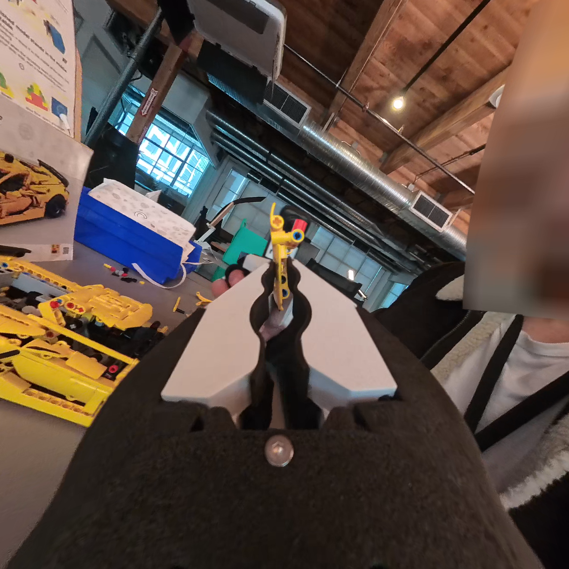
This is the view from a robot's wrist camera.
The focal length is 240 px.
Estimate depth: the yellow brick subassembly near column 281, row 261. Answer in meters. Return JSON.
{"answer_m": 0.14}
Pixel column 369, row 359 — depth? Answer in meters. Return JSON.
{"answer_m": 0.07}
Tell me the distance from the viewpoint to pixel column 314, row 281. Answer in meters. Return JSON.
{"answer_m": 0.11}
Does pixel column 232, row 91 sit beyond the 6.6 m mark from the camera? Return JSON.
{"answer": false}
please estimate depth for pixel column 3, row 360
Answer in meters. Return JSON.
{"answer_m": 0.17}
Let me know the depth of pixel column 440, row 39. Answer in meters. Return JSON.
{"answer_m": 2.27}
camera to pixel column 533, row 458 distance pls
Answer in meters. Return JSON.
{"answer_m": 0.21}
